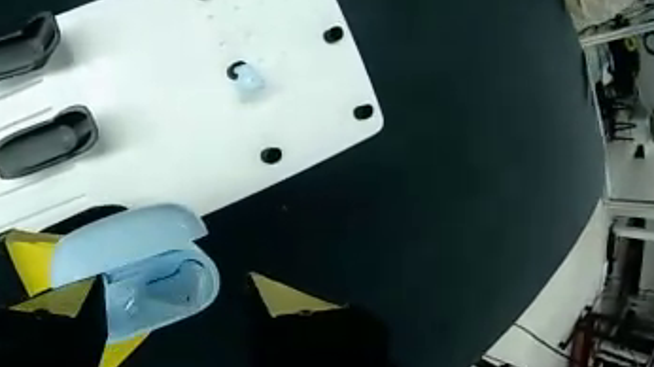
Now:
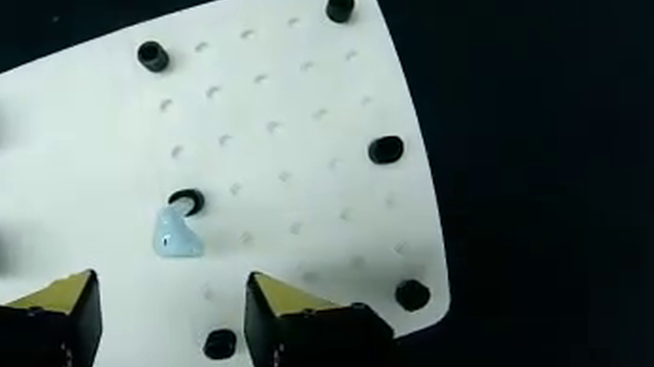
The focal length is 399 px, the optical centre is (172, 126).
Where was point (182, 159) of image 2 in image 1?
[226, 47]
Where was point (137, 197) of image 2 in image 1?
[204, 74]
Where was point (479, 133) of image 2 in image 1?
[377, 28]
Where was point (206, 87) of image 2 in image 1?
[232, 7]
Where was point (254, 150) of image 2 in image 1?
[266, 39]
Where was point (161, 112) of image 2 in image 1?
[209, 22]
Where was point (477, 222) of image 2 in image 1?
[385, 75]
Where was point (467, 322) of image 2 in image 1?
[395, 133]
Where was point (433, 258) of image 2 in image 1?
[368, 92]
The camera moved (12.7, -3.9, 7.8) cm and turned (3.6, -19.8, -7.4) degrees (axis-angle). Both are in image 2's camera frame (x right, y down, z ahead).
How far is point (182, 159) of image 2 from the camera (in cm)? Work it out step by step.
In image 1: (226, 47)
Lens distortion: small
Corrected for the turn = (226, 47) rotated by (-3.6, 19.8, 7.4) degrees = (388, 83)
Parallax in x = 388 − 182 = 206 px
Pixels from centre = 388 − 172 = 216 px
Depth = (focal length × move right − pixels from centre × move ahead) ÷ parallax = (399 × 12.7 − 216 × 7.8) ÷ 206 = (5067.3 − 1684.8) ÷ 206 = 3382.5 ÷ 206 = 16.4 cm
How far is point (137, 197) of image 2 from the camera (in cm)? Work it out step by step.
In image 1: (204, 74)
Lens distortion: small
Corrected for the turn = (204, 74) rotated by (-3.6, 19.8, 7.4) degrees = (357, 110)
Parallax in x = 357 − 137 = 220 px
Pixels from centre = 357 − 172 = 185 px
Depth = (focal length × move right − pixels from centre × move ahead) ÷ parallax = (399 × 12.7 − 185 × 7.8) ÷ 220 = (5067.3 − 1443) ÷ 220 = 3624.3 ÷ 220 = 16.5 cm
